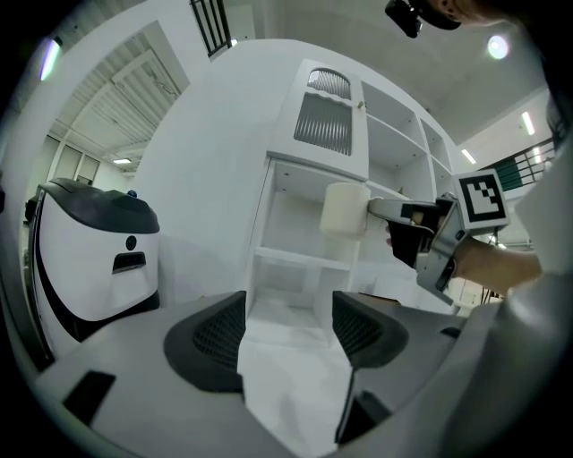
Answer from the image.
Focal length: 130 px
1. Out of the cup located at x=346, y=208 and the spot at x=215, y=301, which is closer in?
the spot at x=215, y=301
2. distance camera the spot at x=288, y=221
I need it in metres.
0.613 metres
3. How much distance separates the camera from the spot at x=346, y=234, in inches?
8.5 inches
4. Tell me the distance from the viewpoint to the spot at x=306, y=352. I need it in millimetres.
278 millimetres
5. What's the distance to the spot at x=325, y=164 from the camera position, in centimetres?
33.4 centimetres
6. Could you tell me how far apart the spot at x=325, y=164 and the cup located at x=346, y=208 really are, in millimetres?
186 millimetres
